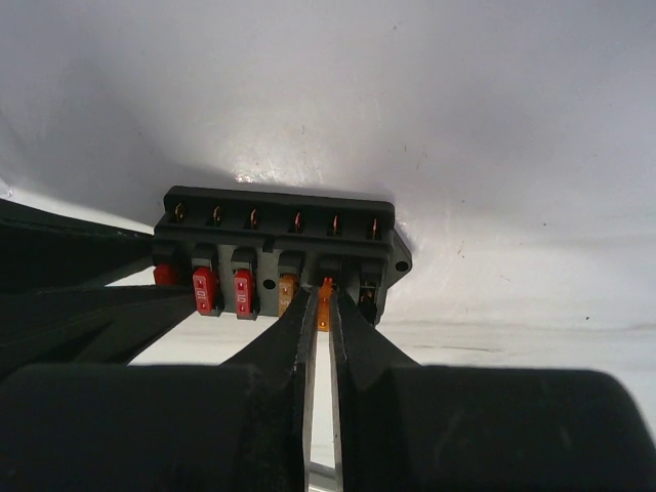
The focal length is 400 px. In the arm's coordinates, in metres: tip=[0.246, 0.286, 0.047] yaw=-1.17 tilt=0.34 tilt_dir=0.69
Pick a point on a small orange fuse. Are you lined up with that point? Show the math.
Small orange fuse: pixel (326, 289)
Going straight down, the gripper lands at: (326, 249)
Offset right in the picture ≈ 0.005 m
Offset up in the picture ≈ 0.006 m, after correcting for the viewing angle (in raw pixels, the point is below the landing spot)
Picture right, in the arm's axes = (cos(yaw), sin(yaw)) = (cos(-1.17), sin(-1.17)) = (0.390, -0.921)
Picture up, in the arm's axes = (-sin(yaw), cos(yaw)) = (0.921, 0.390)
Move = offset right × picture right + offset up × picture up = 0.005 × (0.390, -0.921) + 0.006 × (0.921, 0.390) = (0.007, -0.002) m
Target = tip + move = (0.246, 0.286) + (0.007, -0.002) = (0.253, 0.284) m
Distance to move = √(0.007² + (-0.002)²) = 0.007 m
Lined up (within 0.02 m)? 0.007 < 0.02, so yes
